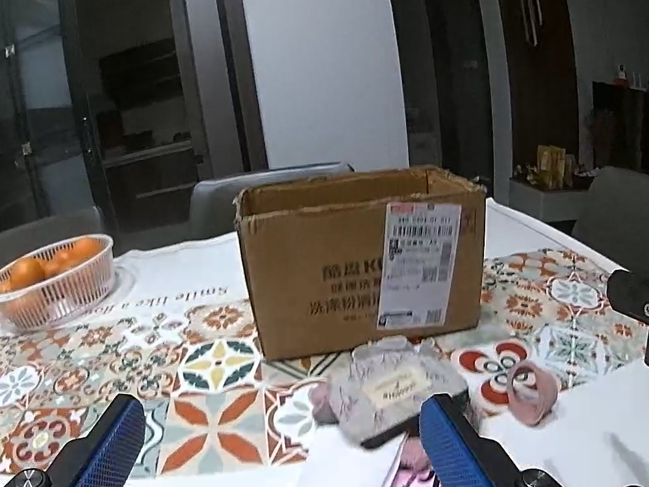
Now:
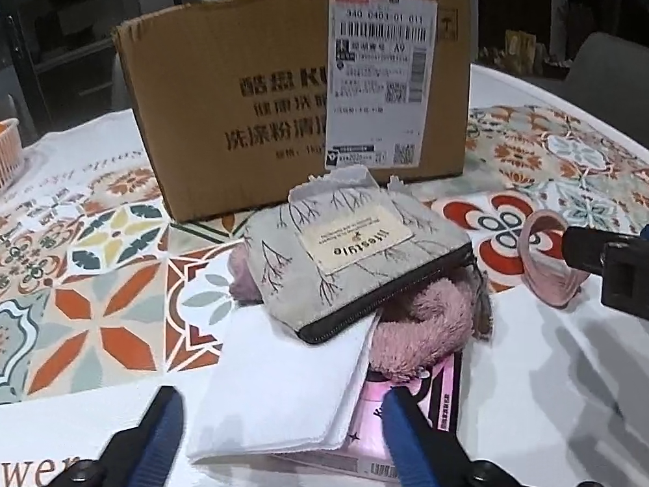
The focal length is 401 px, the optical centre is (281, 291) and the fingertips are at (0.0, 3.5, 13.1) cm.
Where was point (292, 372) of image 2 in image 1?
[356, 465]
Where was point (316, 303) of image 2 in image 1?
[372, 427]
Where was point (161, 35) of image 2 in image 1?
[270, 232]
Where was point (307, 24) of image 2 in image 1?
[370, 228]
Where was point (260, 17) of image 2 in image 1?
[339, 224]
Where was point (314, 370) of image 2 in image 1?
[369, 464]
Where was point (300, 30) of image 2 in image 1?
[365, 233]
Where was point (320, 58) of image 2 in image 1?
[378, 253]
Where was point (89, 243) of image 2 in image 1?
[196, 367]
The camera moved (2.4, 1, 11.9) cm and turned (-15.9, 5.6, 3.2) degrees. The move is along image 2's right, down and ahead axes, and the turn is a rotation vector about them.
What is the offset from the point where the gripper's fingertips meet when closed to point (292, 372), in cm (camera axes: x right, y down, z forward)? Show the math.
In image 1: (356, 465)
Lens distortion: too large to triangulate
Depth by eye ≈ 14.5 cm
Right of the camera = (x - centre x) · depth / focal length = (292 - 281) · 14.5 / 401 = 0.4 cm
Down from the camera = (y - centre y) · depth / focal length = (372 - 291) · 14.5 / 401 = 2.9 cm
Offset = (right, down, depth) - fingertips = (0.4, 2.9, 14.5) - (0.0, 3.5, 13.1) = (0.4, -0.6, 1.4) cm
Between the fingers? no
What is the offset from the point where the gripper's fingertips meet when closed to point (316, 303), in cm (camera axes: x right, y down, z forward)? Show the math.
In image 1: (372, 427)
Lens distortion: too large to triangulate
Depth by eye ≈ 15.7 cm
Right of the camera = (x - centre x) · depth / focal length = (316 - 281) · 15.7 / 401 = 1.4 cm
Down from the camera = (y - centre y) · depth / focal length = (303 - 291) · 15.7 / 401 = 0.5 cm
Offset = (right, down, depth) - fingertips = (1.4, 0.5, 15.7) - (0.0, 3.5, 13.1) = (1.4, -3.0, 2.6) cm
Between the fingers? no
